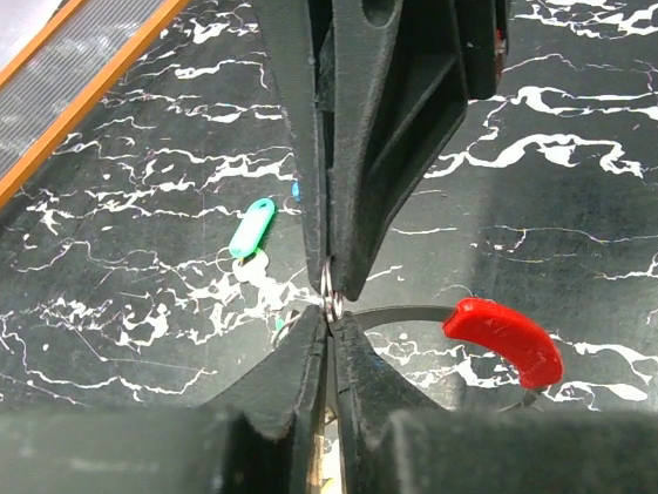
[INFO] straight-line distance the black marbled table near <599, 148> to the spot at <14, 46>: 0.66 m
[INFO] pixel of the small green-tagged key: <252, 228>
